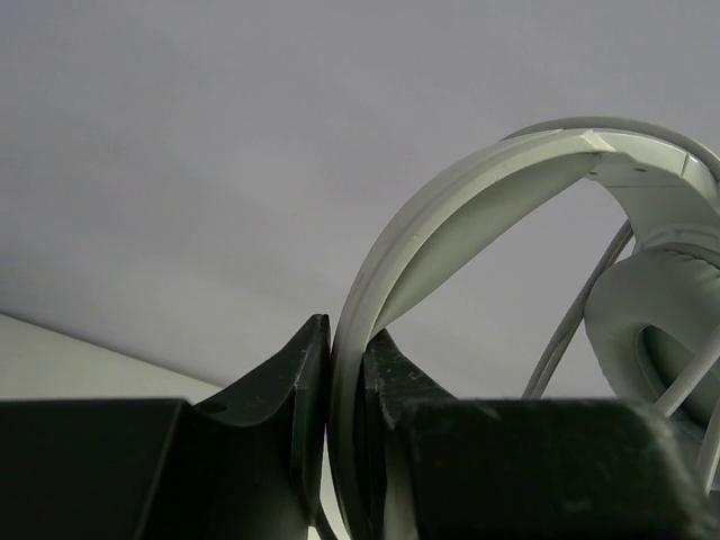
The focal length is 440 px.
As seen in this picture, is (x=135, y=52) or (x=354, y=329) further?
(x=135, y=52)

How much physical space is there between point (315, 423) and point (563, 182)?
9.8 centimetres

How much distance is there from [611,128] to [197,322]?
54.4 centimetres

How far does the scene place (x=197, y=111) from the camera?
380 mm

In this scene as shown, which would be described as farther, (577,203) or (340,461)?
(577,203)

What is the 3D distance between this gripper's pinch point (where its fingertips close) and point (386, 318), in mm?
35

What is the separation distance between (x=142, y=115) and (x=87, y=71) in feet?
0.162

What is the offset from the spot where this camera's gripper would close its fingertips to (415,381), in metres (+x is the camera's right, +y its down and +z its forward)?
(0.016, 0.005, -0.061)

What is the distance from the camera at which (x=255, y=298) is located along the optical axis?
547 millimetres

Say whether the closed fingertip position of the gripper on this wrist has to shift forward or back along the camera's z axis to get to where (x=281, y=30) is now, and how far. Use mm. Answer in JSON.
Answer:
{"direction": "forward", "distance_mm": 190}

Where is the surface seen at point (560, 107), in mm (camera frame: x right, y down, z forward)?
(176, -150, 389)

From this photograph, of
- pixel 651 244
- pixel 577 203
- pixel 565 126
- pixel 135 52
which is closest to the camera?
pixel 565 126

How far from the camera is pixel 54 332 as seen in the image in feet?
1.930

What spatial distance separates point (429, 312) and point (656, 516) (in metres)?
0.539

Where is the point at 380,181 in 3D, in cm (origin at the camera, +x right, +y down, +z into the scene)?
(1.7, -9.3, 43.3)

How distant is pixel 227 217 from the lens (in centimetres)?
46.0

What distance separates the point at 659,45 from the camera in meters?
0.356

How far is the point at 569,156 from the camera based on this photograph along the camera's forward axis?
126 millimetres

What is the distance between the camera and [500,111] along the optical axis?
1.279 ft

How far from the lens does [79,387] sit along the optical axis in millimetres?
565

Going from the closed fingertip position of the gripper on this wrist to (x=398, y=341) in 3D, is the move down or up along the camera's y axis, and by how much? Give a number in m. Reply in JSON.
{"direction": "down", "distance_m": 0.073}

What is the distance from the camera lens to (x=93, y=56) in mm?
348

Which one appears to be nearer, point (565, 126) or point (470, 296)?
point (565, 126)

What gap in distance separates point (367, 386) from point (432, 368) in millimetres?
584

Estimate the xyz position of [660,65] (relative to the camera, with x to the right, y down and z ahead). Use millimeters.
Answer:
(251, -177, 367)

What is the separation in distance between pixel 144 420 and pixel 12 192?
533 mm

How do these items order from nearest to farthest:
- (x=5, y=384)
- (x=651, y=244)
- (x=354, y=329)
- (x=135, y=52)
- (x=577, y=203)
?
(x=354, y=329)
(x=651, y=244)
(x=135, y=52)
(x=577, y=203)
(x=5, y=384)
